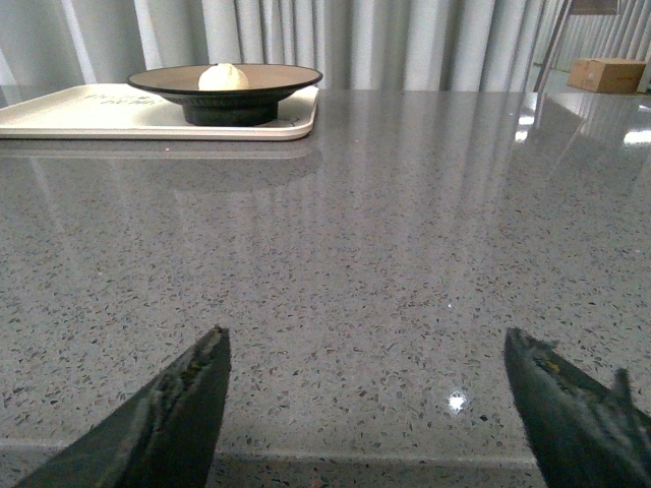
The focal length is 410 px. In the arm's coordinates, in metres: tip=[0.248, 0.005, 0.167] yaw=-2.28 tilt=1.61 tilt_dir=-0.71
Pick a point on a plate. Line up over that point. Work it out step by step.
Plate: at (247, 107)
Spot straight below the gripper: (356, 462)
Error right in the picture ~ -0.092 m
Error up in the picture ~ 0.370 m
Picture right, in the arm's axes = (cos(yaw), sin(yaw)) = (cos(-2.28), sin(-2.28)) = (-0.651, -0.759)
Picture up, in the arm's axes = (-sin(yaw), cos(yaw)) = (0.759, -0.651)
Move = error right * picture right + error up * picture up = -0.092 * (-0.651, -0.759) + 0.370 * (0.759, -0.651) = (0.341, -0.171) m
Target = tip + move = (0.248, 0.005) + (0.341, -0.171) = (0.589, -0.166) m
Distance to move = sqrt(0.341**2 + (-0.171)**2) = 0.381 m
Lined up before the move (within 0.02 m)? 0.381 >= 0.02, so no
